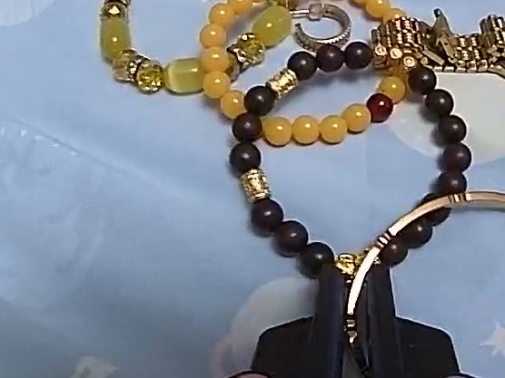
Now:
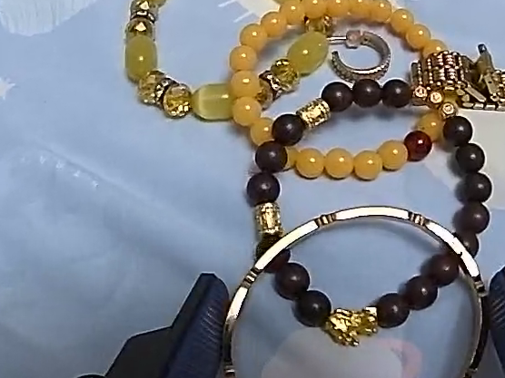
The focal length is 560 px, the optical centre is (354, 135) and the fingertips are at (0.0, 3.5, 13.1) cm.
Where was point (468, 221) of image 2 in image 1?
[451, 161]
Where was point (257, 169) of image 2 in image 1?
[235, 141]
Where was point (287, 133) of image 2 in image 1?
[258, 104]
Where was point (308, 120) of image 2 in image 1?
[277, 89]
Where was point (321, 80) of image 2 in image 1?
[286, 51]
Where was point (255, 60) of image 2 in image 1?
[224, 36]
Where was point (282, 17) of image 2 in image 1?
out of view
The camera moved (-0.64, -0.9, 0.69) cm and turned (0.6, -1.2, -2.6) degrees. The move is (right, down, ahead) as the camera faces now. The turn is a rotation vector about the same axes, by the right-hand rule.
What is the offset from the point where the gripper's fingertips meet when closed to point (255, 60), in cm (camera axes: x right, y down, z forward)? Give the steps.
In image 1: (224, 36)
Lens distortion: too large to triangulate
Estimated depth ≈ 14.8 cm
Right of the camera = (x - centre x) * depth / focal length = (255 - 354) * 14.8 / 560 = -2.6 cm
Down from the camera = (y - centre y) * depth / focal length = (60 - 135) * 14.8 / 560 = -2.0 cm
From the fingertips = (right, down, depth) - fingertips = (-2.6, -2.0, 14.8) - (0.0, 3.5, 13.1) = (-2.6, -5.5, 1.7) cm
Between the fingers? no
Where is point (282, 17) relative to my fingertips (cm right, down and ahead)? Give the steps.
In image 1: out of view, so can't triangulate
Estimated depth ≈ 15.5 cm
Right of the camera = (x - centre x) * depth / focal length = (282 - 354) * 15.5 / 560 = -2.0 cm
Down from the camera = (y - centre y) * depth / focal length = (17 - 135) * 15.5 / 560 = -3.3 cm
From the fingertips = (right, down, depth) - fingertips = (-2.0, -3.3, 15.5) - (0.0, 3.5, 13.1) = (-2.0, -6.8, 2.4) cm
Between the fingers? no
